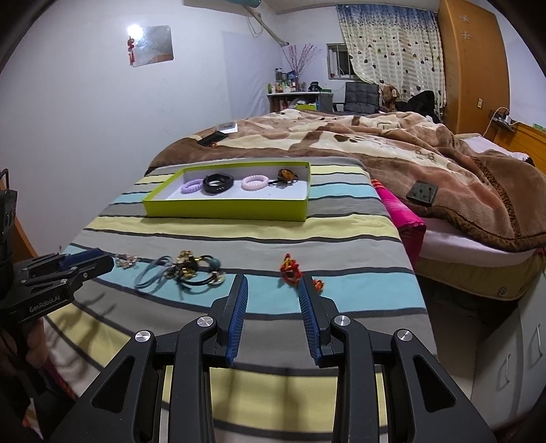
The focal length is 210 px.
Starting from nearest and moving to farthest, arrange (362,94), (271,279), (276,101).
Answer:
(271,279)
(362,94)
(276,101)

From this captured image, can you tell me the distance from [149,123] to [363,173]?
5.469 feet

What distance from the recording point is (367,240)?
0.760 ft

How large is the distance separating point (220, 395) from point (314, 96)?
109.56 inches

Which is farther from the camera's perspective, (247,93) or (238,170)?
(247,93)

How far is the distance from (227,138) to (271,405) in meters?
1.08

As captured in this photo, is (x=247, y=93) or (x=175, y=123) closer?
(x=175, y=123)

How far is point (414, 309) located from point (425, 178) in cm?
56.7

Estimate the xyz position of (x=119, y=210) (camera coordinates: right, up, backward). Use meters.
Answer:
(-0.334, 0.041, -0.372)

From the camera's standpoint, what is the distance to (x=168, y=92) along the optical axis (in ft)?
4.39

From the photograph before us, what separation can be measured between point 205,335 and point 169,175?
1.745 ft

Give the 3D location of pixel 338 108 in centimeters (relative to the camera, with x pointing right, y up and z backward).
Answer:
(82.3, 149.7, -221.2)

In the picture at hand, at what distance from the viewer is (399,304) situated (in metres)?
0.16

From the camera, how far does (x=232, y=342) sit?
0.238 feet

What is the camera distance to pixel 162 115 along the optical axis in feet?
4.56

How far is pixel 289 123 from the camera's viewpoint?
3.631ft

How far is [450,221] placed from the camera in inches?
14.56

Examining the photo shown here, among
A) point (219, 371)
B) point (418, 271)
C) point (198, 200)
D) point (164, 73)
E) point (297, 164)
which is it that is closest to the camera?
point (219, 371)

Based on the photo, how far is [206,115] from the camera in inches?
69.11

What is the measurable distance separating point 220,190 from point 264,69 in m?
2.64

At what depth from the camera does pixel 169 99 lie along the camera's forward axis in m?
1.37

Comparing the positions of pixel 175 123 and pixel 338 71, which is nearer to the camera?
pixel 175 123

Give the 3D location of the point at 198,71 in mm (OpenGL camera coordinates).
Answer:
(-683, 1476, -1464)
